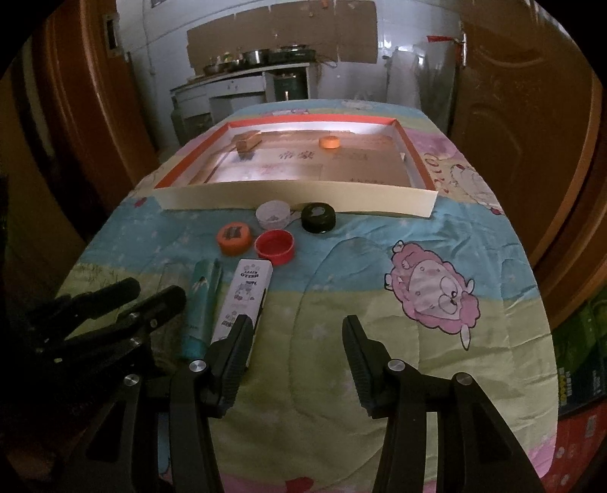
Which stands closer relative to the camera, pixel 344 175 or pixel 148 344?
pixel 148 344

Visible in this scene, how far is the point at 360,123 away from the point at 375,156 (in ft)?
0.34

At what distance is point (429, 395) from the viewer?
0.06m

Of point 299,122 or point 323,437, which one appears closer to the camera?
point 323,437

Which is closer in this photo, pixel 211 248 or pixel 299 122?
pixel 211 248

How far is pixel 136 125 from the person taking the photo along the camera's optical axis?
28.1cm

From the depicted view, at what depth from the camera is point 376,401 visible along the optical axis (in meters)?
0.07

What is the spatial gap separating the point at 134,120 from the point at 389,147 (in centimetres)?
42.1

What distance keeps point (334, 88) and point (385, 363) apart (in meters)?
2.20

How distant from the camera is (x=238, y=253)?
0.19 m

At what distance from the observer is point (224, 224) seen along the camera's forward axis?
0.22 metres

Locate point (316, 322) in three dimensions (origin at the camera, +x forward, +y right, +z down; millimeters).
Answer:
(145, 11, 40)

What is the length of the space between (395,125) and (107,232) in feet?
1.52

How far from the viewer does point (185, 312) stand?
0.15 metres

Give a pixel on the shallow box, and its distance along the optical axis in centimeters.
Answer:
[296,198], 20.9 centimeters

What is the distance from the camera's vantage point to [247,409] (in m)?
0.11

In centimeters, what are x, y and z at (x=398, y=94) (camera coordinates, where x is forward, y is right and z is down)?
(107.9, 60.5, -101.2)

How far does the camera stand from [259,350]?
136 millimetres
